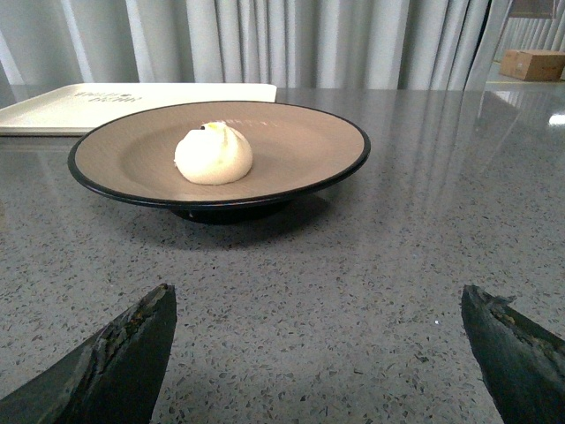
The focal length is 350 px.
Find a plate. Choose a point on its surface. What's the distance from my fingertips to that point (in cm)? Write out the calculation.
Where the fingertips would meet: pixel (310, 295), depth ≈ 10.0 cm
Plate: pixel (299, 140), depth ≈ 32.4 cm
Forward = object depth − fingertip depth = 32.4 − 10.0 = 22.4 cm
Right of the fingertips ≈ 0.8 cm
Down from the fingertips ≈ -9.2 cm
Straight-line distance = √(forward² + right² + down²) = √(22.4² + 0.8² + (-9.2)²) = 24.2 cm
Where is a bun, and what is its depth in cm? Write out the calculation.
Pixel: (213, 154)
Opposite edges: (175, 153), (252, 153)
Span in pixels = 252 − 175 = 77 px
True span ≈ 5.7 cm
Distance from the camera = focal length × true span ÷ span in pixels = 350 × 5.7 ÷ 77 = 25.9 cm
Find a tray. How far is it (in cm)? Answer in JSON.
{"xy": [132, 102], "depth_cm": 56.7}
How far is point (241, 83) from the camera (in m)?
0.68
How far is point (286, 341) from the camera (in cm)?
16.6
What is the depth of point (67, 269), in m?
0.21
